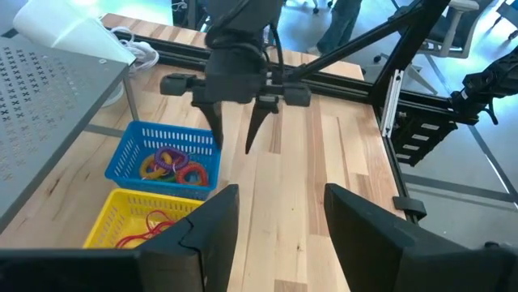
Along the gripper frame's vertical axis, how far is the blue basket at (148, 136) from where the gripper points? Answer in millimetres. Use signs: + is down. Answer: 77
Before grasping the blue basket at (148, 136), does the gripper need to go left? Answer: Yes.
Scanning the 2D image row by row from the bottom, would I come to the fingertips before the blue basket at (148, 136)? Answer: Yes.
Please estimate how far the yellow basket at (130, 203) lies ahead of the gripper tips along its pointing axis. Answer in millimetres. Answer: 214
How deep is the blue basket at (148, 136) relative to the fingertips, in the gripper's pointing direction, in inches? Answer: 12.8
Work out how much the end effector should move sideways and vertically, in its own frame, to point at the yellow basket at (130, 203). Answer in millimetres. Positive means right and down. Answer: -190, 139
